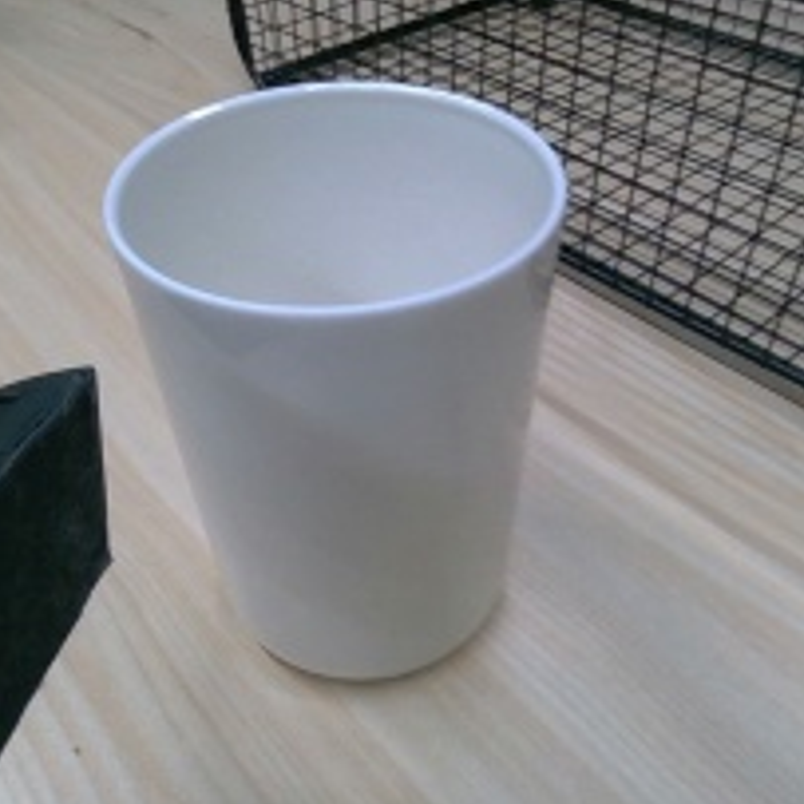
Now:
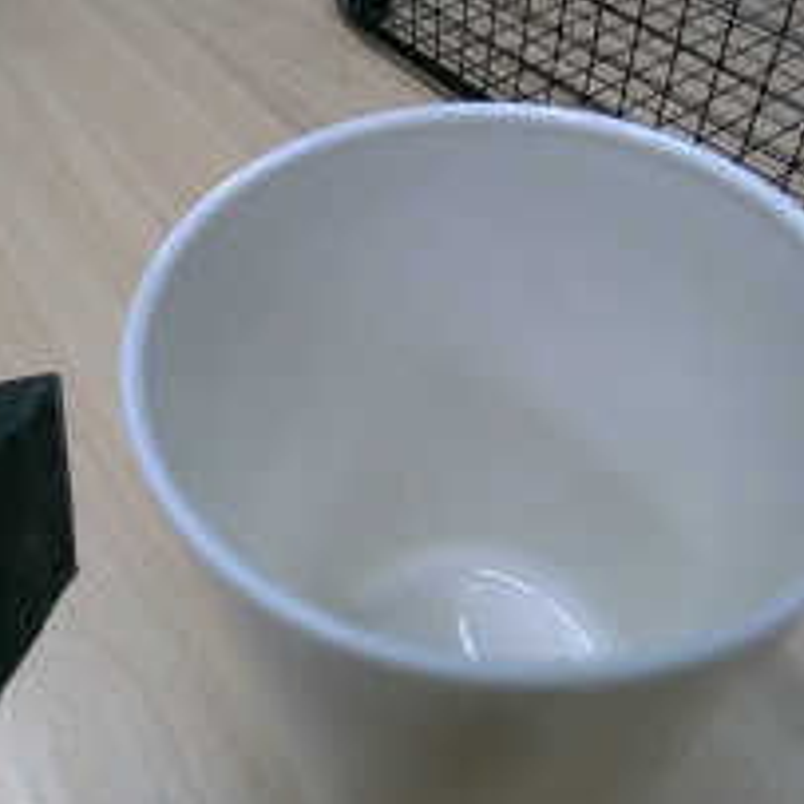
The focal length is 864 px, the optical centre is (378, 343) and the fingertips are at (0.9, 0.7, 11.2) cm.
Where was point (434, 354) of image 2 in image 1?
[323, 269]
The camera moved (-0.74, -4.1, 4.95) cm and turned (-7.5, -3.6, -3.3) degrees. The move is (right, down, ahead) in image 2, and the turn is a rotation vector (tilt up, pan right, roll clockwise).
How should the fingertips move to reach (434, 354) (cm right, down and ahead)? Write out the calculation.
Match in image 1: (323, 269)
Lens distortion: small
Corrected for the turn = (323, 269) rotated by (7.5, 3.6, 3.3) degrees = (385, 152)
Disparity in y = 152 - 354 = -202 px
Pixels from centre = 152 - 343 = -191 px
Depth = (focal length · move down - pixels from centre · move ahead) / disparity = (864 · (-4.1) - (-191) · 4.95) / (-202) = (-3542.4 - (-945.45)) / (-202) = -2596.95 / (-202) = 12.9 cm
Right of the camera = (x - centre x) · depth / focal length = (434 - 378) · 12.9 / 864 = 0.8 cm
Down from the camera = (y - centre y) · depth / focal length = (354 - 343) · 12.9 / 864 = 0.2 cm
Offset = (right, down, depth) - fingertips = (0.8, 0.2, 12.9) - (0.9, 0.7, 11.2) = (-0.1, -0.5, 1.7) cm
If I closed now, would that point be between the fingertips? no
